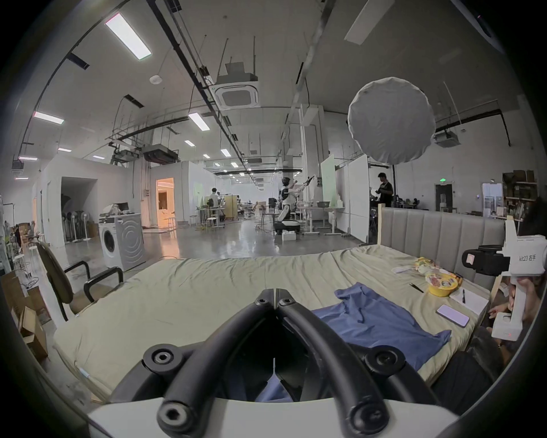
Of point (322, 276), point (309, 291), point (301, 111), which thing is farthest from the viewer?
point (301, 111)

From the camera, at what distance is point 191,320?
484 millimetres

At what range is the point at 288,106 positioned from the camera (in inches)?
225.07

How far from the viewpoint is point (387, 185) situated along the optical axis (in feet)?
12.31

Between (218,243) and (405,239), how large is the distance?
3699 millimetres

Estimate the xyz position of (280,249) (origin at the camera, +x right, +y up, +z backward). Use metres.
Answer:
(0.131, -0.581, -3.090)

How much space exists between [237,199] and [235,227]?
5.663ft

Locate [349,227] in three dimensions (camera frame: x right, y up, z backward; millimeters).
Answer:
(1838, -200, -3685)

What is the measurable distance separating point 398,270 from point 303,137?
6.43 metres

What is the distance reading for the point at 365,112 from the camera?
3.354 feet

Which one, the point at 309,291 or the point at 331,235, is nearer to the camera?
the point at 309,291

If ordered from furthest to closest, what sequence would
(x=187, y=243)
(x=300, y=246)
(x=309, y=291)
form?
(x=187, y=243) → (x=300, y=246) → (x=309, y=291)

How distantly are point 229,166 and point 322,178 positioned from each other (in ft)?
15.46

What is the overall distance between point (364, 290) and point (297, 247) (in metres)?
2.60

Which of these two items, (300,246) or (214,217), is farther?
(214,217)

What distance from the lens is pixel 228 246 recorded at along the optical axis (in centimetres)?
352.5

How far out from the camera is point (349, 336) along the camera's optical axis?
39.4cm

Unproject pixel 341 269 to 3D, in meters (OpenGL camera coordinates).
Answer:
(0.421, -0.306, -0.926)

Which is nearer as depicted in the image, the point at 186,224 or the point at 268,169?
the point at 186,224

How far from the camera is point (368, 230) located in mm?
2763

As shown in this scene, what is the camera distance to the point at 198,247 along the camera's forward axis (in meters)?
3.40

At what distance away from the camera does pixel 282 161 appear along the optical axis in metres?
7.42

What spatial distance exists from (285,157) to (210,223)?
4.53m
